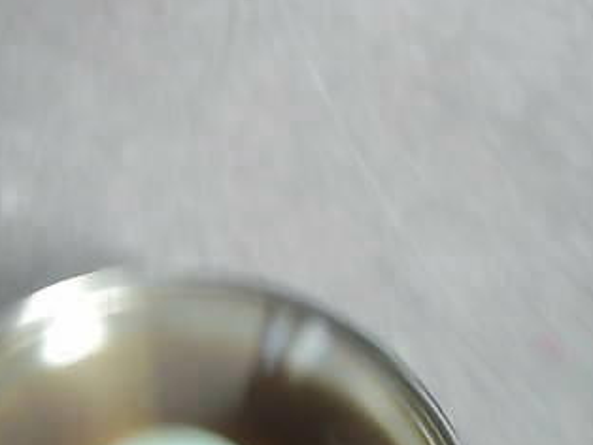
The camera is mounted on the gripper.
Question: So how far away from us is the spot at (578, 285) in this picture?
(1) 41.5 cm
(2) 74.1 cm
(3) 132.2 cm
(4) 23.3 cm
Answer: (1) 41.5 cm

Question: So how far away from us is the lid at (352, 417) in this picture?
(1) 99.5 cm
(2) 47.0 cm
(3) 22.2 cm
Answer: (3) 22.2 cm

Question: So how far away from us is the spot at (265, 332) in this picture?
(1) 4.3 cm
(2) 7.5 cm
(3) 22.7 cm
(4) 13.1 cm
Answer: (3) 22.7 cm

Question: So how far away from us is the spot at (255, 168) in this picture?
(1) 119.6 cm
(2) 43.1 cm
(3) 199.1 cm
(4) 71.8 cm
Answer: (2) 43.1 cm

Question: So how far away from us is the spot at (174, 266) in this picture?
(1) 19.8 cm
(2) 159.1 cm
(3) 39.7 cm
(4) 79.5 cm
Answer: (3) 39.7 cm

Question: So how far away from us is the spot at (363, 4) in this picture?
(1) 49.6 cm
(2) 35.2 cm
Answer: (1) 49.6 cm

